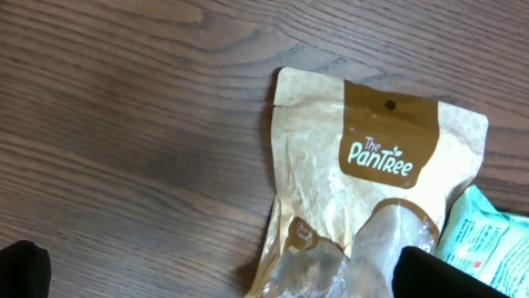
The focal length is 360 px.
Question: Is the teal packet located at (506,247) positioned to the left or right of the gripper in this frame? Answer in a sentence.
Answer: For the teal packet located at (506,247), it's right.

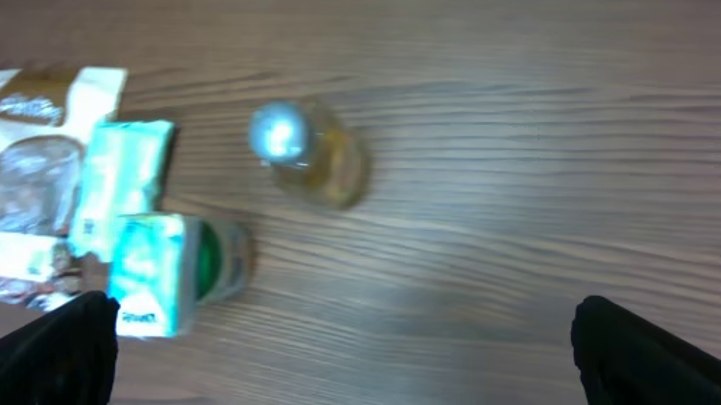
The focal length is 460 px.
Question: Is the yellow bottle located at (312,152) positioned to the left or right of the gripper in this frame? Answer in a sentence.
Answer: For the yellow bottle located at (312,152), it's left.

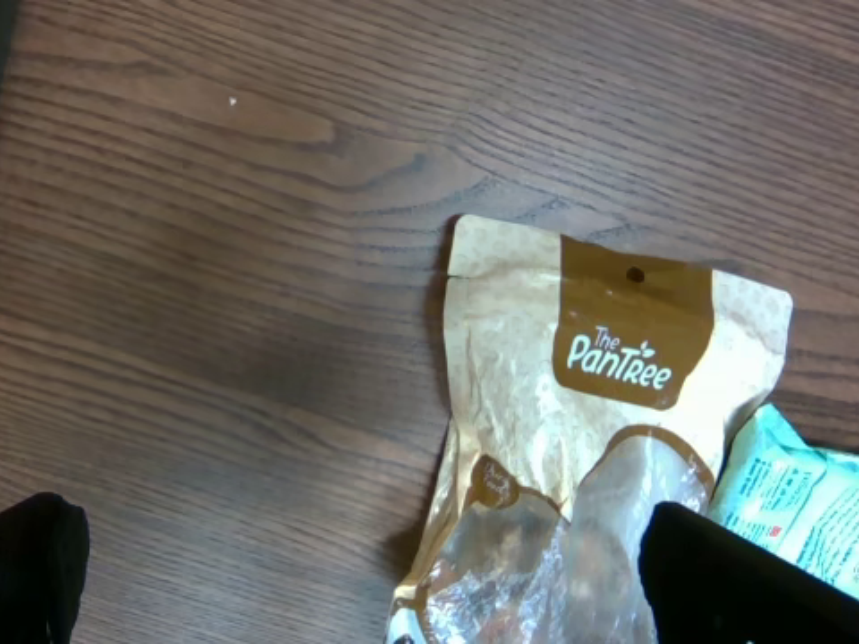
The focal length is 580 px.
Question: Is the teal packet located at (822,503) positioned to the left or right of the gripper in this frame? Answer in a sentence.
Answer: For the teal packet located at (822,503), it's right.

